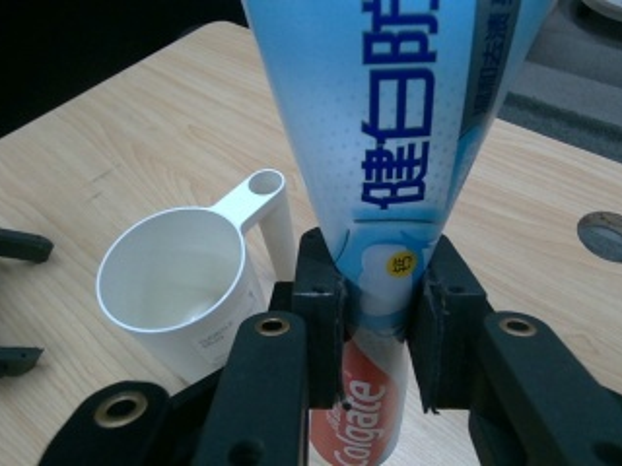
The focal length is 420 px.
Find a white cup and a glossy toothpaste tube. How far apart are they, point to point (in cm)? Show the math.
White cup: pixel (177, 280), depth ≈ 26.2 cm
Glossy toothpaste tube: pixel (391, 70), depth ≈ 5.4 cm
Gap in the image plane ≈ 11.6 cm
Depth gap = 26.2 - 5.4 = 20.8 cm
Total distance = sqrt(gap in the image plane^2 + depth gap^2) = sqrt(11.6^2 + 20.8^2) = 23.8 cm
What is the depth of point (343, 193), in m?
0.069
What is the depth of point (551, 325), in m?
0.278
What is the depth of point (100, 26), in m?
0.878
